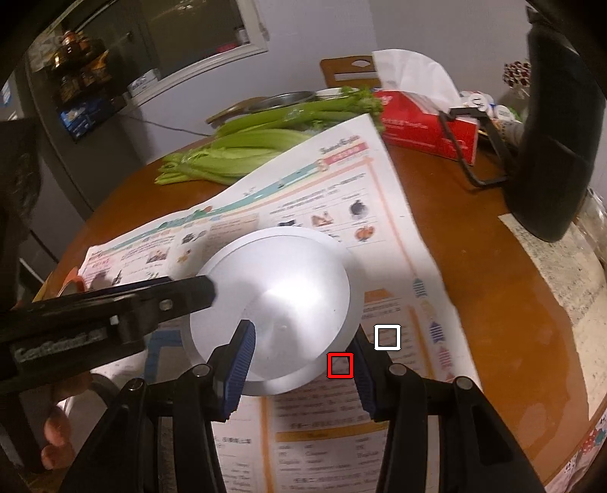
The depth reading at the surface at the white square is 145 mm.
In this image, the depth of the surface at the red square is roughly 139 mm.
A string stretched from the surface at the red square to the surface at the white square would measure 37 mm.
